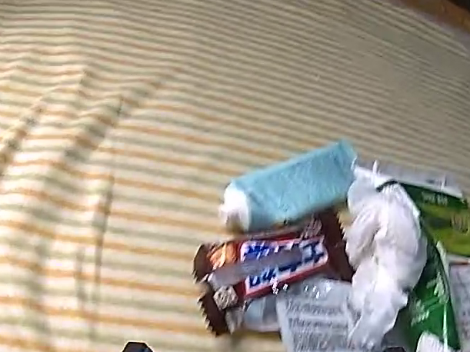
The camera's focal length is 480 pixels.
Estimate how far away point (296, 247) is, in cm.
23.7
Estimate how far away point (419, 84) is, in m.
0.383
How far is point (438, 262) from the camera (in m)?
0.239
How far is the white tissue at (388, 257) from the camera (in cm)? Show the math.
Real span ≈ 4.0 cm
Opposite edges: (348, 257), (425, 257)
Span in the image = 425 - 348 = 77 px
Distance = focal length * real span / span in the image = 480 * 4.0 / 77 = 24.9 cm
